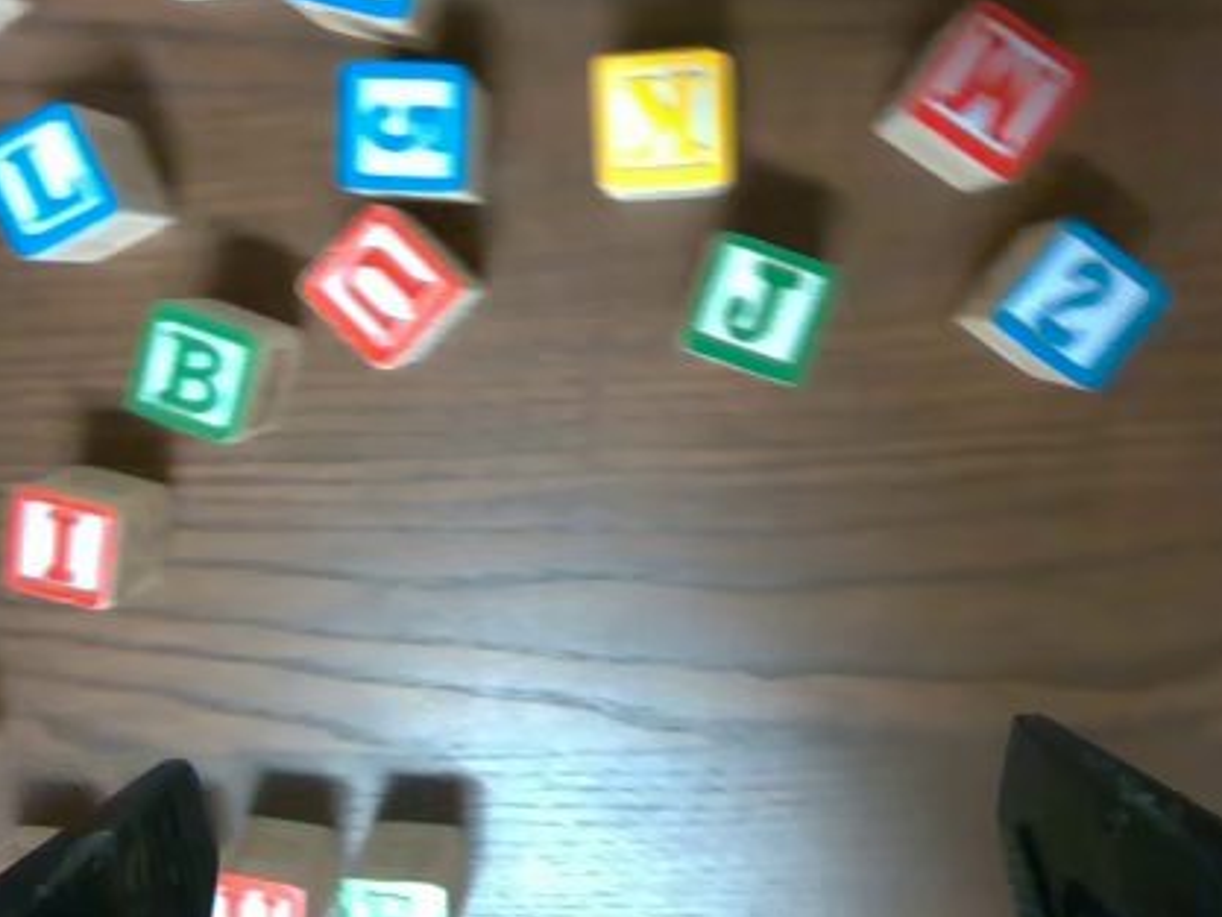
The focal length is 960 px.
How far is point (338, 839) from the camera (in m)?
0.296
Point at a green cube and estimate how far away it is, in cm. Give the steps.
Pixel: (766, 285)
Edges: (698, 287), (820, 329)
Span in pixels = sqrt((820 - 698)**2 + (329 - 287)**2) = 129 px
Real span ~ 3.1 cm
Distance from the camera = focal length * real span / span in pixels = 960 * 3.1 / 129 = 23.1 cm
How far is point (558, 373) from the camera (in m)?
0.265
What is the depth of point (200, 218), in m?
0.266
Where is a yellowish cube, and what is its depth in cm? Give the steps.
Pixel: (666, 89)
Edges: (662, 54), (668, 197)
Span in pixels = sqrt((668 - 662)**2 + (197 - 54)**2) = 143 px
Real span ~ 3.2 cm
Distance from the camera = focal length * real span / span in pixels = 960 * 3.2 / 143 = 21.5 cm
